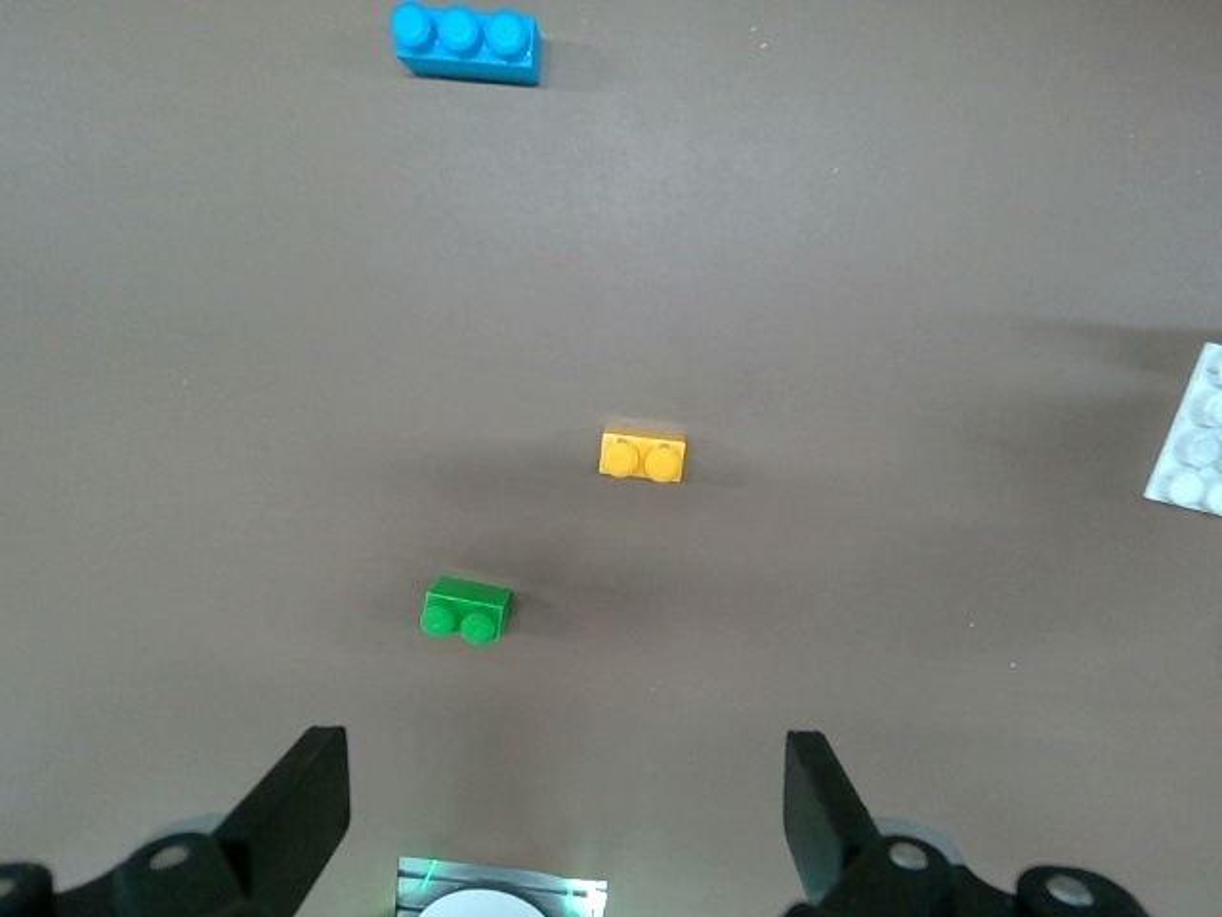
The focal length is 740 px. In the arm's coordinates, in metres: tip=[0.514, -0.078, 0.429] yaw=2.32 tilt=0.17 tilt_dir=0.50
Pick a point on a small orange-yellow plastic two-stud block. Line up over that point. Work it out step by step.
Small orange-yellow plastic two-stud block: pixel (634, 453)
Spot straight below the gripper: (626, 408)
Gap right in the image ~ 0.007 m
Gap up in the image ~ -0.027 m
Image right, in the arm's axes = (cos(yaw), sin(yaw)) = (cos(2.32), sin(2.32)) = (-0.681, 0.732)
Image up, in the arm's axes = (-sin(yaw), cos(yaw)) = (-0.732, -0.681)
Move = gap right * image right + gap up * image up = 0.007 * (-0.681, 0.732) + (-0.027) * (-0.732, -0.681) = (0.015, 0.024) m
Goal = tip + move = (0.514, -0.078) + (0.015, 0.024) = (0.529, -0.054) m
Distance to move = sqrt(0.015**2 + 0.024**2) = 0.028 m
Already lined up (within 0.02 m)? 0.028 >= 0.02, so no
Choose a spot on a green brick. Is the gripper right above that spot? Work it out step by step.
Green brick: pixel (461, 606)
Spot straight below the gripper: (626, 408)
Gap right in the image ~ -0.133 m
Gap up in the image ~ -0.153 m
Image right, in the arm's axes = (cos(yaw), sin(yaw)) = (cos(2.32), sin(2.32)) = (-0.681, 0.732)
Image up, in the arm's axes = (-sin(yaw), cos(yaw)) = (-0.732, -0.681)
Move = gap right * image right + gap up * image up = -0.133 * (-0.681, 0.732) + (-0.153) * (-0.732, -0.681) = (0.203, 0.007) m
Goal = tip + move = (0.514, -0.078) + (0.203, 0.007) = (0.717, -0.071) m
Distance to move = sqrt(0.203**2 + 0.007**2) = 0.203 m
Lined up (within 0.02 m)? 0.203 >= 0.02, so no
